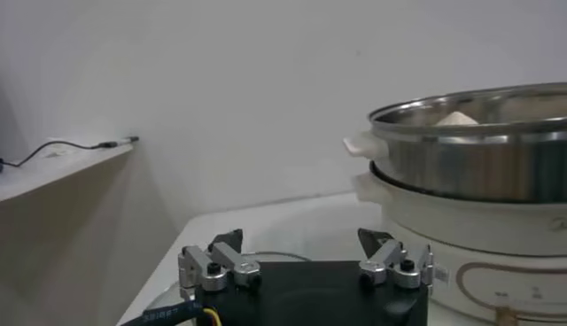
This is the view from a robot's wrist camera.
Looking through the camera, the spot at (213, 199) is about 731 mm away.
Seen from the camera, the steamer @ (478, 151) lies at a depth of 255 mm.
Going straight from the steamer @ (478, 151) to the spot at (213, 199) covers 601 mm.
